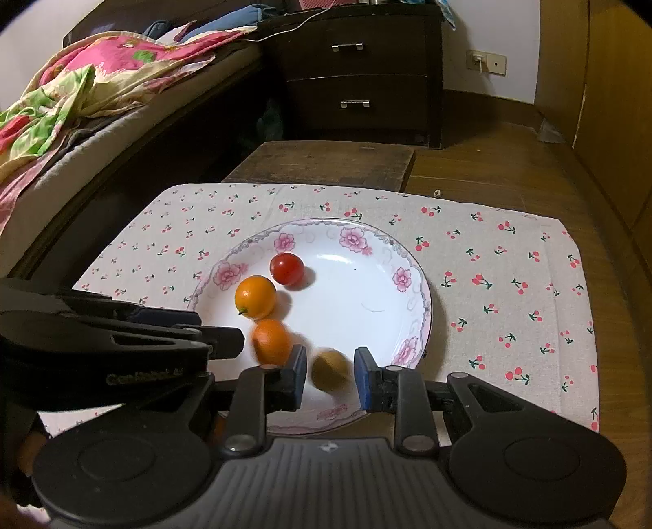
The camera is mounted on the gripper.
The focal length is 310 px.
(1) Going left to right through the image, is the smooth orange fruit located at (256, 296) the first of the dark drawer chest and the smooth orange fruit located at (256, 296) you would count?
Solution: Yes.
(2) Nudging the cherry-print cloth located at (509, 281) so it sits further from the image's vertical centre line means moving it which way, left or right?
Solution: Right.
(3) If a depth image from this camera shows near things brighter, would the dark drawer chest appear brighter than the blurred tangerine located at (270, 341)?
Solution: No.
(4) Suppose a radar at the camera lens pinged once. Would the echo off the smooth orange fruit located at (256, 296) arrive after the echo off the dark drawer chest?
Solution: No.
